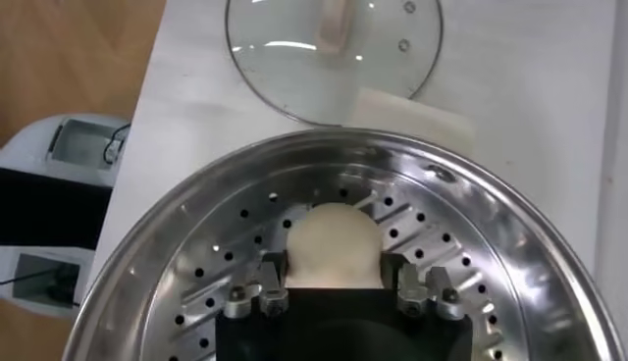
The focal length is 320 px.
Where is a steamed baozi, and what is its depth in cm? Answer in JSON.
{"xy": [334, 240], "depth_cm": 23.2}
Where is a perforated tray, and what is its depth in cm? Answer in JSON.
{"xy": [206, 283], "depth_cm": 23.6}
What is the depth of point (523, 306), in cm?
21.3
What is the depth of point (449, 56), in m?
0.419
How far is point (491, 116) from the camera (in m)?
0.411
